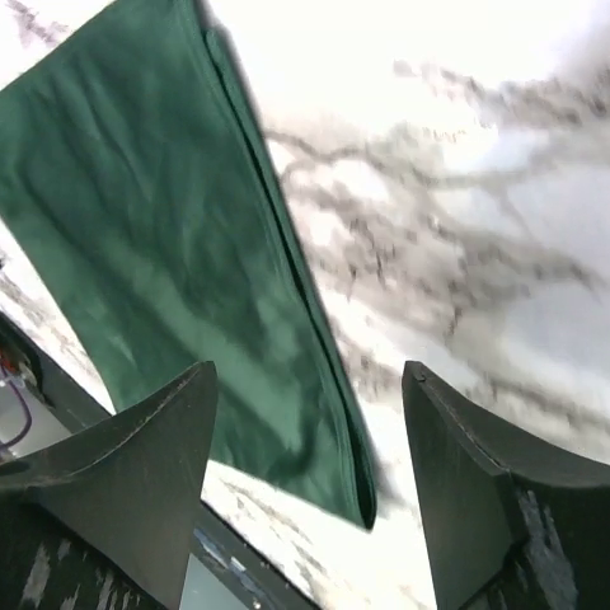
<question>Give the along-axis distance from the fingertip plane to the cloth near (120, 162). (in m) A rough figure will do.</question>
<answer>0.13 meters.</answer>
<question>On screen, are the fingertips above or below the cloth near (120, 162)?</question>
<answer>Below.</answer>
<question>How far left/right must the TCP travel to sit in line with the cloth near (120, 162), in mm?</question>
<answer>Left: 94 millimeters.</answer>
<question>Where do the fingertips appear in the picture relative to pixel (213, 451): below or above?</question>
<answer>Above.</answer>
